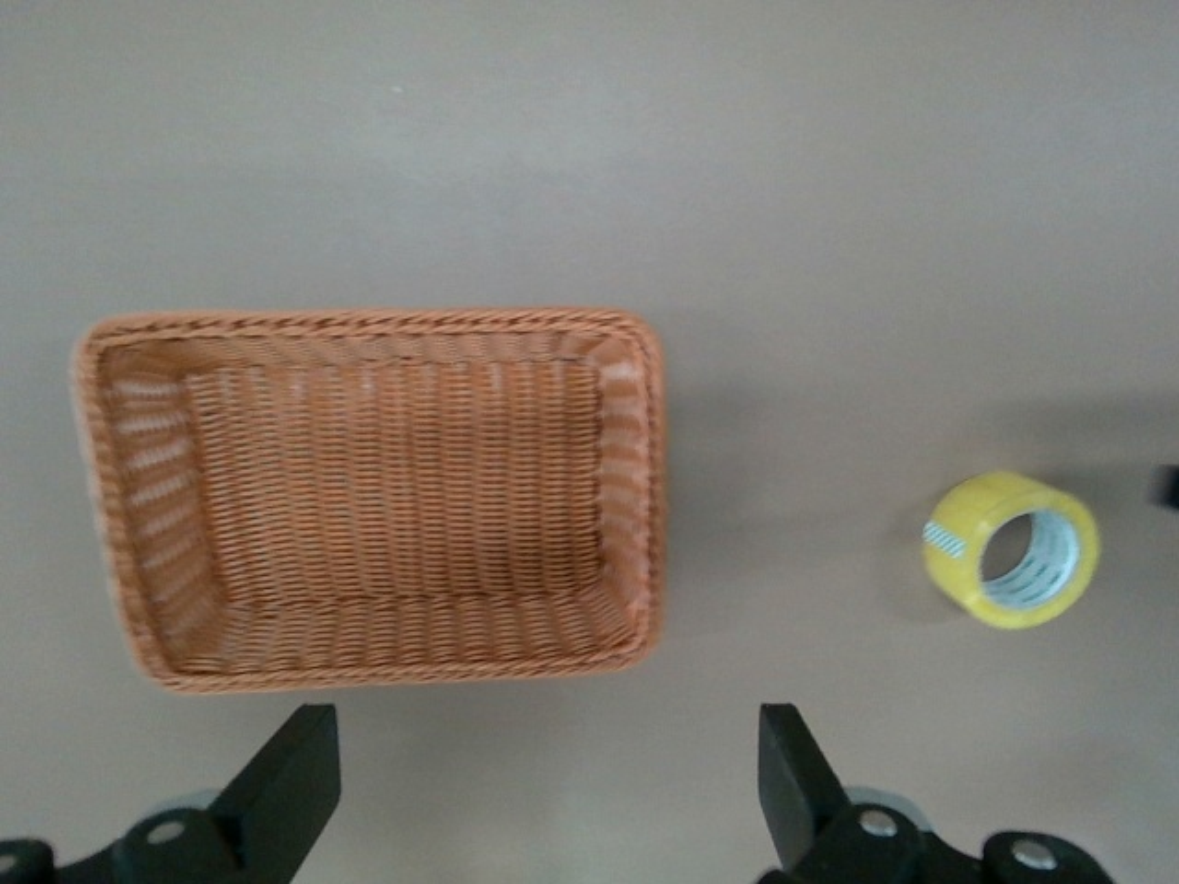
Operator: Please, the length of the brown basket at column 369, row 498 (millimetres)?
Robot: 343 mm
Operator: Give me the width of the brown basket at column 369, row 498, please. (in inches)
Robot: 9.5 in
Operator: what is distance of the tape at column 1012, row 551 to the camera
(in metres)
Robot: 0.565 m
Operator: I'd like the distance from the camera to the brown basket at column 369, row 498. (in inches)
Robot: 19.7 in
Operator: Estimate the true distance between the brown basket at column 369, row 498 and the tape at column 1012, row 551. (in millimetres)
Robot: 497 mm
